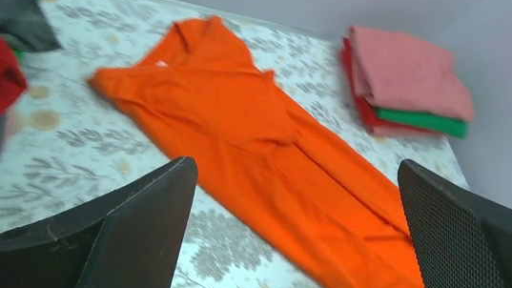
Lateral offset direction of the floral cloth seen at (74, 150) relative to the TCP: left or right?
left
How much does the wrist need to advance for the fingertips to be even with the orange cloth seen at (278, 169)?
0.233 m
How far does the TCP still need to travel forward to reach the level of the floral cloth seen at (74, 150)?
0.172 m
